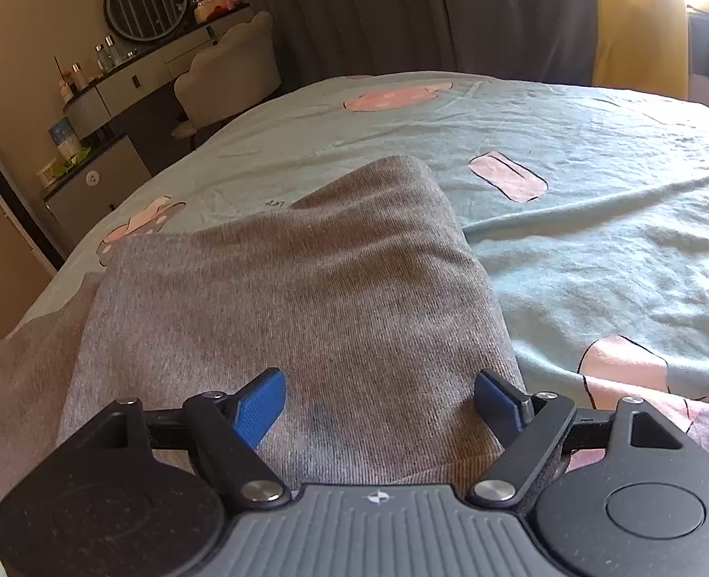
### Who's closer to the camera, point 422,7 or point 236,47?
point 422,7

### What's the distance between point 533,143 and point 577,275? In cm, please. Number only.
17.2

### How far is point 192,89 located from point 403,149? In cm, please. Number only.
116.0

### Looking at this photo, what's the depth of point 192,89? In cm, please. Number only.
117.5

### Camera distance of point 533,143? In cm, please. Number only.
31.3

### From where the camera is, is point 449,549 the more distant one compared to point 403,149? Reply YES or NO.
NO

